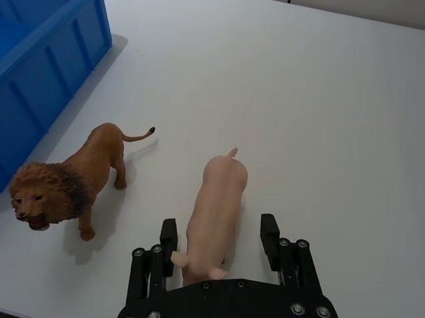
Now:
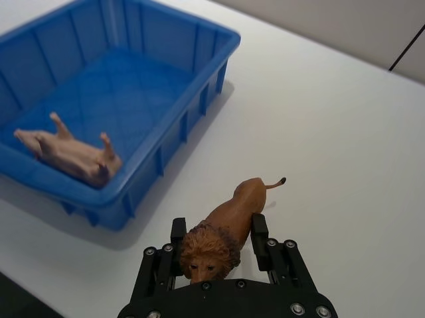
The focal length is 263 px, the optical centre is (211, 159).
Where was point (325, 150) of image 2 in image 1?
[226, 80]
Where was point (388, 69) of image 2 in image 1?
[287, 2]
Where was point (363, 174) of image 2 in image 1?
[265, 94]
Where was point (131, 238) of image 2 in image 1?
hidden
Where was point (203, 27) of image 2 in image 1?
out of view
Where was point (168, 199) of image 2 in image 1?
[55, 155]
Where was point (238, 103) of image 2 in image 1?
[132, 54]
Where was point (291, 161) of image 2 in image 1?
[191, 95]
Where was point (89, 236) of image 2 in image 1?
out of view
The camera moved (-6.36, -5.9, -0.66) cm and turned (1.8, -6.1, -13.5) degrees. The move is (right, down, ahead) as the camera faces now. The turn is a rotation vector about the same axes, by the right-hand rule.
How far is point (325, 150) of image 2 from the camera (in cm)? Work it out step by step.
Match in image 1: (226, 80)
Lens distortion: small
With the camera's turn undone = (226, 80) rotated by (-1.8, 6.1, 13.5) degrees = (271, 97)
Shift in x = 271 - 325 = -54 px
Pixels from centre = 271 - 211 = 60 px
Depth = (focal length * move right - pixels from centre * move ahead) / shift = (263 * (-6.36) - 60 * (-0.66)) / (-54) = (-1672.68 - (-39.6)) / (-54) = -1633.08 / (-54) = 30.2 cm
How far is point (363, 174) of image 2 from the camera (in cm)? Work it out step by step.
Match in image 1: (265, 94)
Lens distortion: small
With the camera's turn undone = (265, 94) rotated by (-1.8, 6.1, 13.5) degrees = (307, 119)
Shift in x = 307 - 363 = -56 px
Pixels from centre = 307 - 211 = 96 px
Depth = (focal length * move right - pixels from centre * move ahead) / shift = (263 * (-6.36) - 96 * (-0.66)) / (-56) = (-1672.68 - (-63.36)) / (-56) = -1609.32 / (-56) = 28.7 cm
